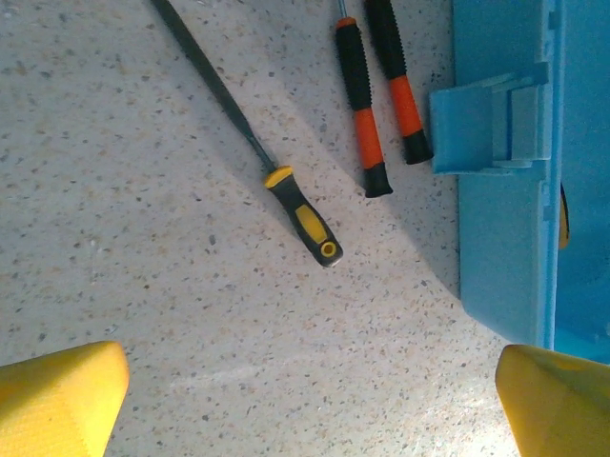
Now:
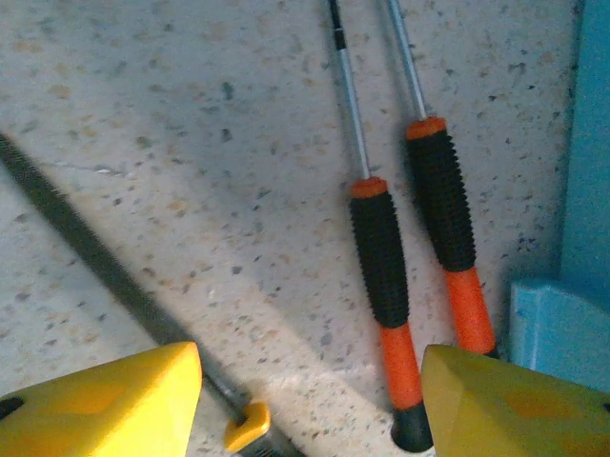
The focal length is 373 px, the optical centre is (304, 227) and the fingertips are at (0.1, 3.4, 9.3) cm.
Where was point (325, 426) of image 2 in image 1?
[324, 193]
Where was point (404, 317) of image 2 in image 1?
[369, 104]
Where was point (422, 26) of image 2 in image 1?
out of view
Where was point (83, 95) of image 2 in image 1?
out of view
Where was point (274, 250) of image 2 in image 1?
[293, 64]
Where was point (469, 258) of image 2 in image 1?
[402, 68]
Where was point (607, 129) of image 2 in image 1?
out of view
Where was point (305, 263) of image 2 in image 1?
[311, 74]
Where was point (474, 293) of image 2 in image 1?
[407, 92]
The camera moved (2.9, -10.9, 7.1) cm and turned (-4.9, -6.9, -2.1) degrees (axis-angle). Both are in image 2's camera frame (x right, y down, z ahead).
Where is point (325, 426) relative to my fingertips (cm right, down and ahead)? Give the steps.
In image 1: (324, 193)
Lens distortion: small
Without the rotation = (324, 193) rotated by (4.9, 6.9, 2.1) degrees = (372, 161)
Parallax in y = 161 - 426 = -265 px
Pixels from centre = 161 - 227 = -66 px
Depth = (focal length · move down - pixels from centre · move ahead) / parallax = (373 · (-10.9) - (-66) · 7.1) / (-265) = (-4065.7 - (-468.6)) / (-265) = -3597.1 / (-265) = 13.6 cm
Right of the camera = (x - centre x) · depth / focal length = (325 - 304) · 13.6 / 373 = 0.8 cm
Down from the camera = (y - centre y) · depth / focal length = (426 - 227) · 13.6 / 373 = 7.3 cm
From the fingertips = (right, down, depth) - fingertips = (0.8, 7.3, 13.6) - (0.1, 3.4, 9.3) = (0.7, 3.9, 4.3) cm
Between the fingers? no
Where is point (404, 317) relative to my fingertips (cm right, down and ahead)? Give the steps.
In image 1: (369, 104)
Lens distortion: small
Without the rotation = (369, 104) rotated by (4.9, 6.9, 2.1) degrees = (425, 67)
Parallax in y = 67 - 317 = -250 px
Pixels from centre = 67 - 227 = -160 px
Depth = (focal length · move down - pixels from centre · move ahead) / parallax = (373 · (-10.9) - (-160) · 7.1) / (-250) = (-4065.7 - (-1136)) / (-250) = -2929.7 / (-250) = 11.7 cm
Right of the camera = (x - centre x) · depth / focal length = (404 - 304) · 11.7 / 373 = 3.1 cm
Down from the camera = (y - centre y) · depth / focal length = (317 - 227) · 11.7 / 373 = 2.8 cm
From the fingertips = (right, down, depth) - fingertips = (3.1, 2.8, 11.7) - (0.1, 3.4, 9.3) = (3.0, -0.6, 2.4) cm
Between the fingers? no
